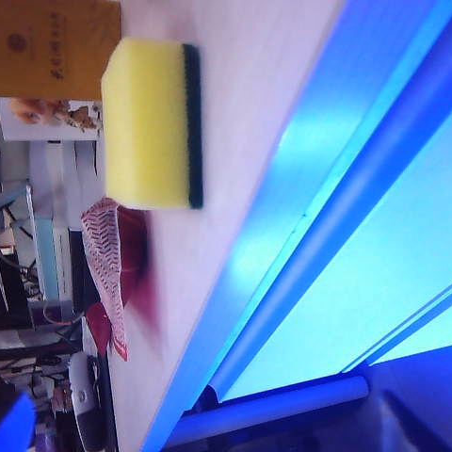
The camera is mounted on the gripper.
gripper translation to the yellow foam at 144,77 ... 3.3 centimetres to the left, 4.2 centimetres up, 11.6 centimetres forward.
